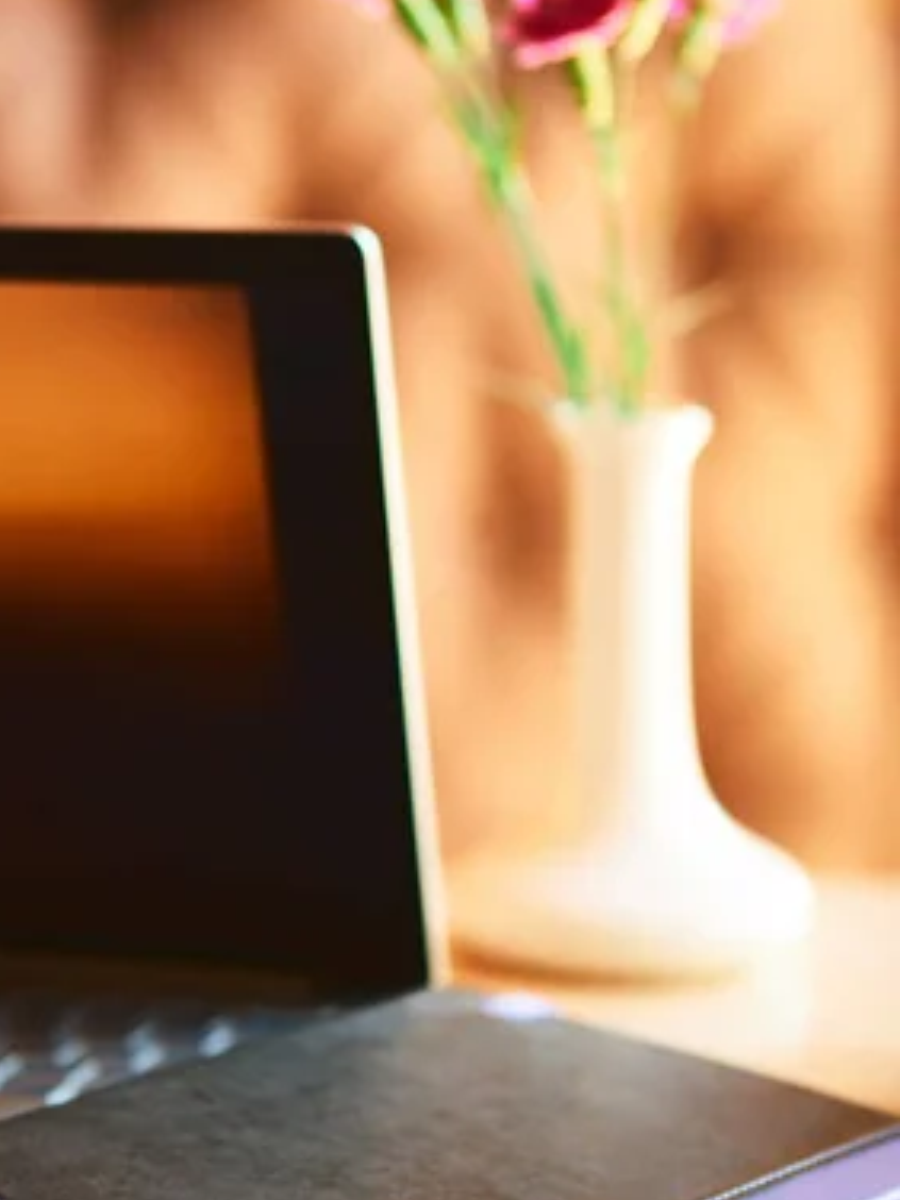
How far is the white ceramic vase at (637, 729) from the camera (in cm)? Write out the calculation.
Opposite edges: (637, 411), (637, 986)
Actual span ≈ 17.3 cm
Span in pixels = 986 − 411 = 575 px
Focal length ≈ 4660 px
Depth = focal length × actual span / span in pixels = 4660 × 17.3 / 575 = 140.2 cm
